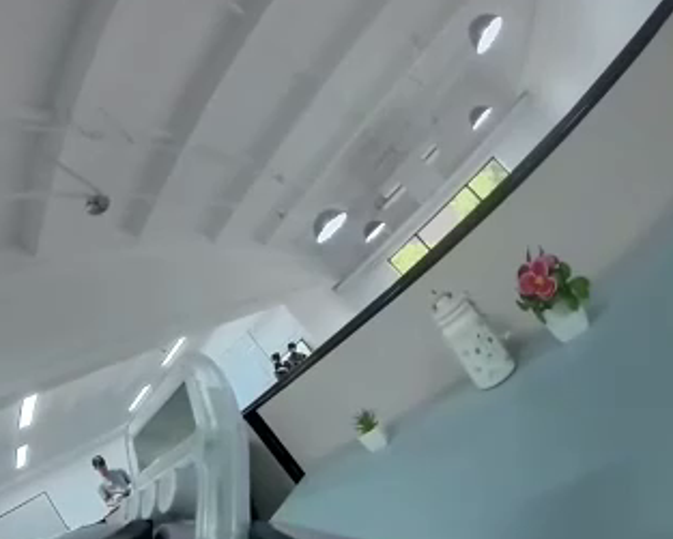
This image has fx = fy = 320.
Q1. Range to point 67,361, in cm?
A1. 190.8 cm.

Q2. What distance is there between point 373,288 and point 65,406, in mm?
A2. 5991 mm.

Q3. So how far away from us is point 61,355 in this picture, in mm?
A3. 1898 mm.

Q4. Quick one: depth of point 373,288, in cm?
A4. 695.0 cm.

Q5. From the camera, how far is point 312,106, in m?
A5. 4.177 m.

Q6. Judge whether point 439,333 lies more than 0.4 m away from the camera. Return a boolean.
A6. True

